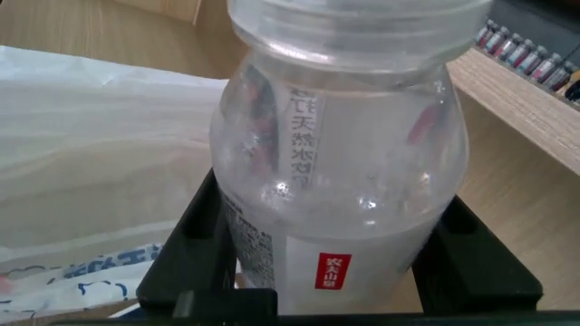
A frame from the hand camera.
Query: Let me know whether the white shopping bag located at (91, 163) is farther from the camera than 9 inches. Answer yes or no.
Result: Yes.
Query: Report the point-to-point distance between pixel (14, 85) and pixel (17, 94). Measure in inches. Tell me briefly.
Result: Around 0.4 inches.
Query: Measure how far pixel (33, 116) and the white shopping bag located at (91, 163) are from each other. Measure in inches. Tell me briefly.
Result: ~3.2 inches
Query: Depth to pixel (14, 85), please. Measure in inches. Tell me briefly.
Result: Looks like 7.8 inches.
